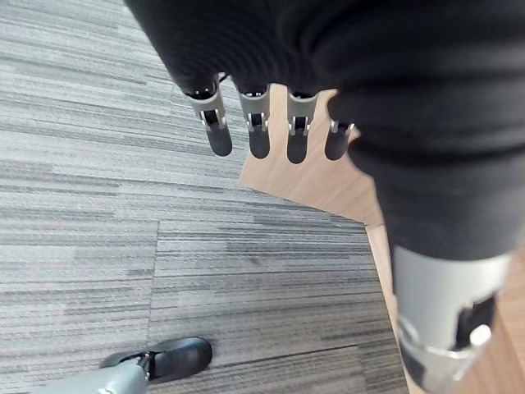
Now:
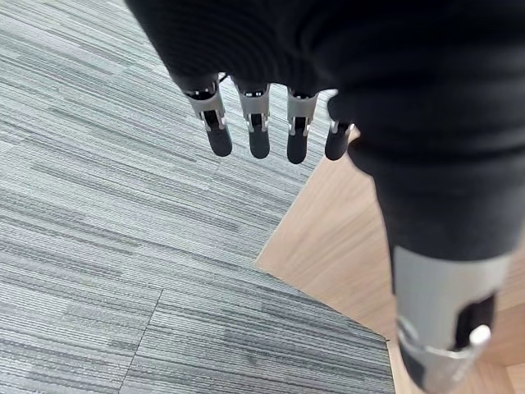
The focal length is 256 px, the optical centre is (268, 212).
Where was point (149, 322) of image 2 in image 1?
[157, 250]
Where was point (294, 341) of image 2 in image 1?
[287, 240]
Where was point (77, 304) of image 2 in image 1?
[83, 248]
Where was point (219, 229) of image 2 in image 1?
[194, 156]
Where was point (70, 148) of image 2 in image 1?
[4, 93]
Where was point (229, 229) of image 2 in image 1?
[204, 154]
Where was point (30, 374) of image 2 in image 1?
[67, 311]
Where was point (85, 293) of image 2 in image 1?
[86, 237]
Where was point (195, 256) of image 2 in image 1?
[179, 186]
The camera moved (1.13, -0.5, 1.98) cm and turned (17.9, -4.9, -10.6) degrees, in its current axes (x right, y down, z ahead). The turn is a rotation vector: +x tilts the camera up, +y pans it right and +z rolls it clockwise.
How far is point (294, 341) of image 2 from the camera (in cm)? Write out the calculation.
In image 1: (287, 240)
Lens distortion: small
Without the rotation = (287, 240) rotated by (-17.9, 4.9, 10.6) degrees = (298, 333)
Parallax in y = 333 - 341 = -8 px, too small to triangulate
Depth: about 51.5 cm
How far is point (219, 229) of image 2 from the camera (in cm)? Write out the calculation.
In image 1: (194, 156)
Lens distortion: small
Without the rotation = (194, 156) rotated by (-17.9, 4.9, 10.6) degrees = (223, 227)
Parallax in x = 223 - 219 = 4 px, too small to triangulate
Depth: about 61.0 cm
